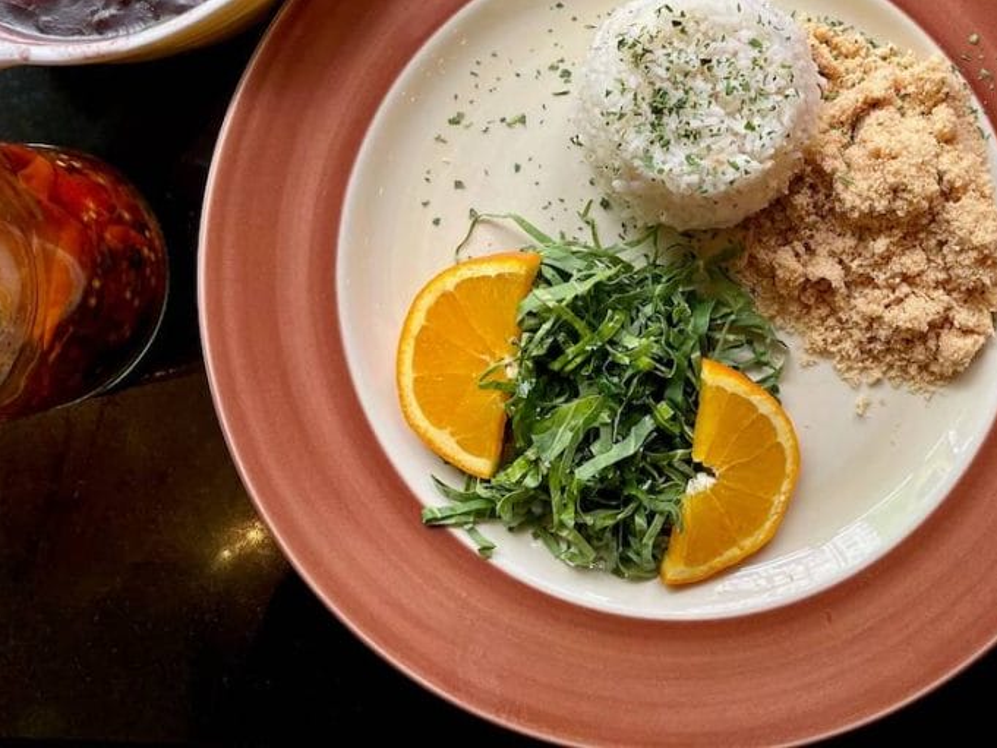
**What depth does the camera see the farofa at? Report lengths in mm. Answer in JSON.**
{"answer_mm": 458}

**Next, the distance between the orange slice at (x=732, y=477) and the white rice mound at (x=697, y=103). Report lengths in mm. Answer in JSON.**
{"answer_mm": 107}

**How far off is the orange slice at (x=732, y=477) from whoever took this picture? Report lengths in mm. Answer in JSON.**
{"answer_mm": 456}

